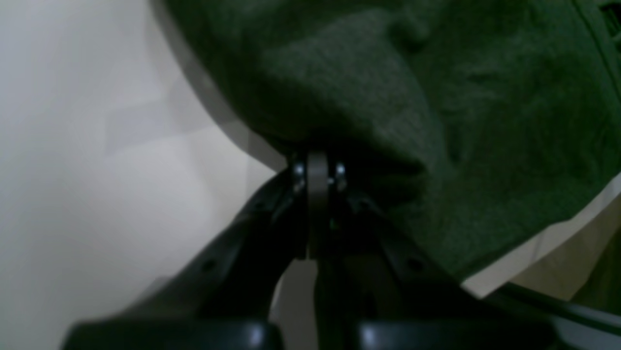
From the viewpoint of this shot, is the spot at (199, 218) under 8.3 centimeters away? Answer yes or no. no
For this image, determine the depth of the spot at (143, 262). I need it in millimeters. 103
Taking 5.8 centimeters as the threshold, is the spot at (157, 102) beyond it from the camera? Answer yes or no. yes
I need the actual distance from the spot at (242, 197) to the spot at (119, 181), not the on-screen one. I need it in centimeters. 4.7
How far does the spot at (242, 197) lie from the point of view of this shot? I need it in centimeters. 11.6
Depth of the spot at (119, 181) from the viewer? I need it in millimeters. 102
